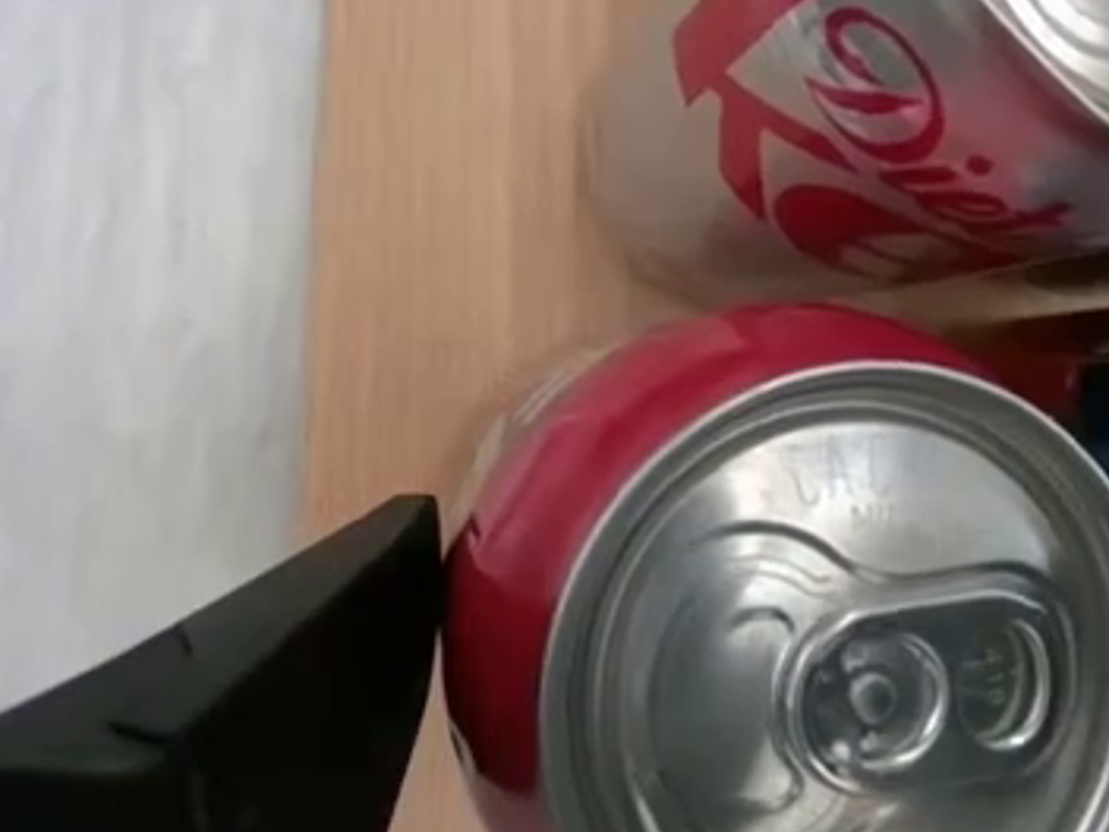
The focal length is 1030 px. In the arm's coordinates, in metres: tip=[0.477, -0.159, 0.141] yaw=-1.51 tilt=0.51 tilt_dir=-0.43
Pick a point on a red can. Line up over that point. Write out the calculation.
Red can: at (804, 600)
Going straight down, the gripper lands at: (770, 557)
Error right in the picture ≈ -0.006 m, after correcting for the viewing angle (in raw pixels, the point is right of the landing spot)
Error up in the picture ≈ -0.002 m
Picture right, in the arm's axes = (cos(yaw), sin(yaw)) = (cos(-1.51), sin(-1.51)) = (0.061, -0.998)
Picture up, in the arm's axes = (-sin(yaw), cos(yaw)) = (0.998, 0.061)
Move = error right · picture right + error up · picture up = -0.006 · (0.061, -0.998) + (-0.002) · (0.998, 0.061) = (-0.002, 0.006) m
Goal = tip + move = (0.477, -0.159) + (-0.002, 0.006) = (0.475, -0.153) m
Length of the move = √((-0.002)² + 0.006²) = 0.006 m
Lined up before the move (within 0.02 m)? 0.006 < 0.02, so yes
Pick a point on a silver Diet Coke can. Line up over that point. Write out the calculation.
Silver Diet Coke can: at (1047, 33)
Going straight down, the gripper lands at: (770, 557)
Error right in the picture ≈ 0.019 m
Error up in the picture ≈ 0.050 m
Picture right, in the arm's axes = (cos(yaw), sin(yaw)) = (cos(-1.51), sin(-1.51)) = (0.061, -0.998)
Picture up, in the arm's axes = (-sin(yaw), cos(yaw)) = (0.998, 0.061)
Move = error right · picture right + error up · picture up = 0.019 · (0.061, -0.998) + 0.050 · (0.998, 0.061) = (0.051, -0.016) m
Goal = tip + move = (0.477, -0.159) + (0.051, -0.016) = (0.528, -0.175) m
Length of the move = √(0.051² + (-0.016)²) = 0.053 m
Lined up before the move (within 0.02 m)? 0.053 ≥ 0.02, so no
